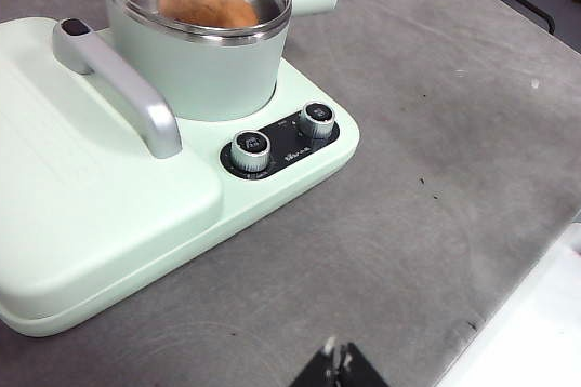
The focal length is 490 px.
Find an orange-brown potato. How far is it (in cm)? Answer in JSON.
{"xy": [194, 3], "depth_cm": 41.8}
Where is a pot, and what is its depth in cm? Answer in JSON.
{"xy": [215, 74], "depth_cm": 40.6}
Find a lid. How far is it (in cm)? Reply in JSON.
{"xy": [86, 209], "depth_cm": 32.7}
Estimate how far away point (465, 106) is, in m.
0.677
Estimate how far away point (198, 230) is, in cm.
37.0
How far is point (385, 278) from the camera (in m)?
0.466
